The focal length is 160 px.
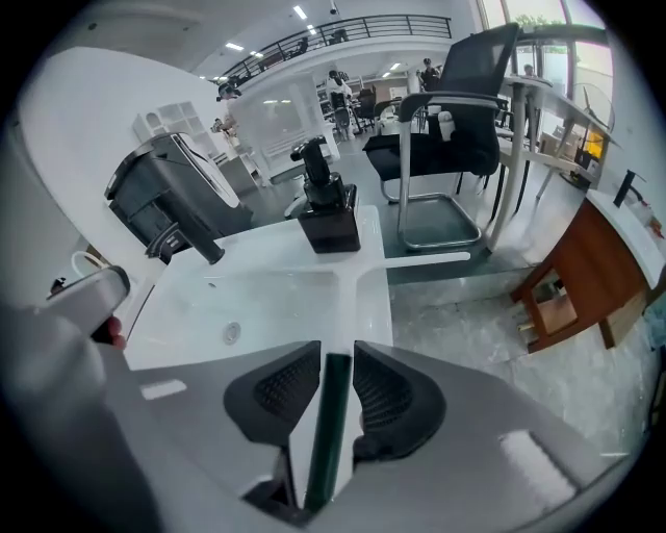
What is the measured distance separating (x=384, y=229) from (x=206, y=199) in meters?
1.177

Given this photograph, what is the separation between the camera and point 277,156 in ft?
2.558

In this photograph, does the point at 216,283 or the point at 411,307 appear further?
the point at 411,307

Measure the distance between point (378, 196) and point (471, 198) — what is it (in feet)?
2.241

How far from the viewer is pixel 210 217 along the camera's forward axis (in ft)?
2.820

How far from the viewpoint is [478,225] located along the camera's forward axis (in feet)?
2.280

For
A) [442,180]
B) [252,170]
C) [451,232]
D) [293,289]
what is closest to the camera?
[293,289]

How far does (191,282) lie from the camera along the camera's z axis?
0.848ft

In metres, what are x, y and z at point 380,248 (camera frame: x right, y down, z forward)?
(0.062, -0.022, 0.206)

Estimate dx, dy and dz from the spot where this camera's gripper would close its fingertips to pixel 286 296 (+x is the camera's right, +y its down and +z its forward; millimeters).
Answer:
(-58, -9, 99)

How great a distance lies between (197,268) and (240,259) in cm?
13.1

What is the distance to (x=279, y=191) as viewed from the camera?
66.95 inches

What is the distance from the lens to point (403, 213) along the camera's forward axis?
21.35 inches

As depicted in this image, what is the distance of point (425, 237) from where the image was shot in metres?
0.731

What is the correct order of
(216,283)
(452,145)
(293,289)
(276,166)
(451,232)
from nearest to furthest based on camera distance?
(293,289) → (216,283) → (452,145) → (451,232) → (276,166)

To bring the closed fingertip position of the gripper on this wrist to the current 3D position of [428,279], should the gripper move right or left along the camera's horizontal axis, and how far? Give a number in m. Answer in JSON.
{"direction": "right", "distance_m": 0.406}

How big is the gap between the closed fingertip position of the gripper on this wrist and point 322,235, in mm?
127

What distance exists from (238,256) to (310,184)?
21.7 cm

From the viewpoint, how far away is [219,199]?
3.146ft

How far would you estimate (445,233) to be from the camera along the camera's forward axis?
2.324ft

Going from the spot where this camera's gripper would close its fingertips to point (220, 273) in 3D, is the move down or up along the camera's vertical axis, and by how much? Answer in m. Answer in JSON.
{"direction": "up", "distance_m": 0.036}

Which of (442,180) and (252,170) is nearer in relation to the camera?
(442,180)

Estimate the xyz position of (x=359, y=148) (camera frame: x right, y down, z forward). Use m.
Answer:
(0.399, -1.862, 2.162)

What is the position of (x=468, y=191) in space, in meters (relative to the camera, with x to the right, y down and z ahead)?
(0.999, -0.546, 0.891)

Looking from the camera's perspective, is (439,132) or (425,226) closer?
(439,132)

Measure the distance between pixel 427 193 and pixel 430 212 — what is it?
257 millimetres

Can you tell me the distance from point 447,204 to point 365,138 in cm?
275.4
